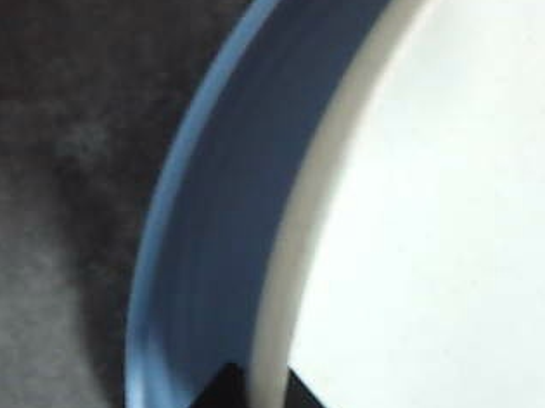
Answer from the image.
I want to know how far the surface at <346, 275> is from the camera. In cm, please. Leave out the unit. 12.7
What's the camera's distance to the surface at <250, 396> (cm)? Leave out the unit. 9.8
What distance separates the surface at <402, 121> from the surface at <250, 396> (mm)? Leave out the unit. 51
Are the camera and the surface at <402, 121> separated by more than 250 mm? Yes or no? no
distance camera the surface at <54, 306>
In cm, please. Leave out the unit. 15.1
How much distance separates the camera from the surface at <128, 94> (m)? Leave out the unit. 0.148
